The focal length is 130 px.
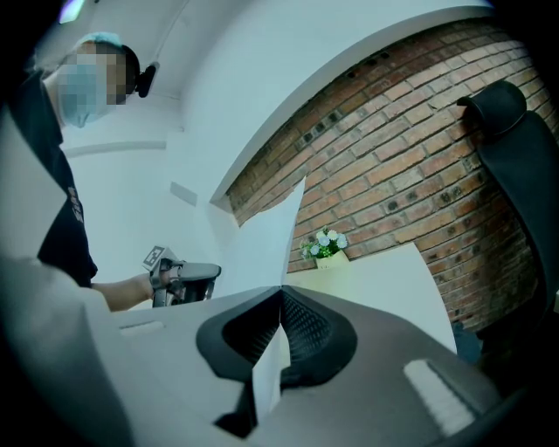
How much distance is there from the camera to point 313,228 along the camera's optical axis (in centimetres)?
59.6

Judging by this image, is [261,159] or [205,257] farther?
[205,257]

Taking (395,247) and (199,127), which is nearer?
(395,247)

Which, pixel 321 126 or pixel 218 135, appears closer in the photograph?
pixel 321 126

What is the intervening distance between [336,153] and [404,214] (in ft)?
1.11

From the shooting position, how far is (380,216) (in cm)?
41.6

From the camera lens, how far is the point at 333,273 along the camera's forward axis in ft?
1.53

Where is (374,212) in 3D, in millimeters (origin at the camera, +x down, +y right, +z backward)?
(-34, 336, -428)

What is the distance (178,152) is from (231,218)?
71.4 centimetres

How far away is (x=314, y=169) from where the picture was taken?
0.53m

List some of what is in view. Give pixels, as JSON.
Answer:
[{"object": "paper", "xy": [267, 241]}]

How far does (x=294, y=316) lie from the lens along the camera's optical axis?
82mm

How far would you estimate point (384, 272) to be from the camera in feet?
1.03

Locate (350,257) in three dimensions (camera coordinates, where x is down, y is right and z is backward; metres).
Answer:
(0.150, 0.288, -0.514)

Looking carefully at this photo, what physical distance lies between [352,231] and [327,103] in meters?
0.54

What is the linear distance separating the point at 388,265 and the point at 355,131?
0.48 meters

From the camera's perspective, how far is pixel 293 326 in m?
0.08

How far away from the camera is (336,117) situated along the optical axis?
420mm
